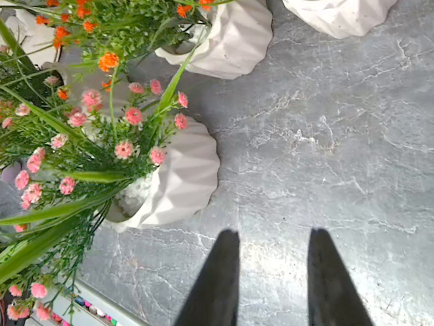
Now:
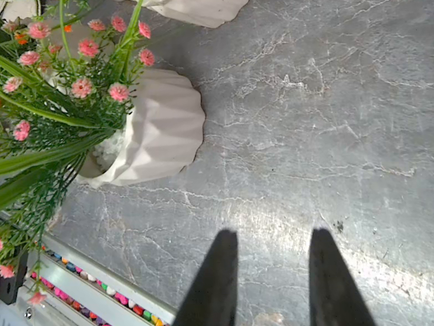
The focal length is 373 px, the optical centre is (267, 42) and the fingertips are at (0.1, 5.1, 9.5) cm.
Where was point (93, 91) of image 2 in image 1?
[135, 154]
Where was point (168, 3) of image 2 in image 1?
[195, 62]
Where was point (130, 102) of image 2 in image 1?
[163, 161]
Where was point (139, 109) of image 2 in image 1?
[165, 160]
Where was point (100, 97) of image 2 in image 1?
[139, 158]
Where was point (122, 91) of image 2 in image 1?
[160, 155]
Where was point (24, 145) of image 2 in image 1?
[65, 196]
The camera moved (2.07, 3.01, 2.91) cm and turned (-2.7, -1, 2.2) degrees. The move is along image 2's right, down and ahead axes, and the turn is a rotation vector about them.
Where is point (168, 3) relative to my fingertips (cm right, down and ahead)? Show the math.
Same point in image 1: (195, 62)
Lens distortion: small, but non-square pixels can throw off triangulation
Depth by eye ≈ 28.2 cm
Right of the camera ≈ -7.5 cm
Down from the camera ≈ -2.7 cm
From the fingertips = (right, down, depth) - fingertips = (-7.5, -2.7, 28.2) - (0.1, 5.1, 9.5) = (-7.6, -7.8, 18.7) cm
If I closed now, would that point be between the fingertips? no
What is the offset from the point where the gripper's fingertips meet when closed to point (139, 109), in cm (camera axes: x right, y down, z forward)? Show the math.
Same point in image 1: (165, 160)
Lens distortion: small
Without the rotation = (165, 160) rotated by (2.7, 1, -2.2) degrees = (177, 144)
Parallax in x = 177 - 139 = 38 px
Pixels from centre = 177 - 267 = -90 px
Depth = (focal length · move right - pixels from centre · move ahead) / parallax = (373 · 2.07 - (-90) · 2.91) / 38 = (772.11 - (-261.9)) / 38 = 1034.01 / 38 = 27.2 cm
Right of the camera ≈ -9.3 cm
Down from the camera ≈ 4.6 cm
From the fingertips = (right, down, depth) - fingertips = (-9.3, 4.6, 27.2) - (0.1, 5.1, 9.5) = (-9.4, -0.5, 17.7) cm
If I closed now, would that point be between the fingertips? no
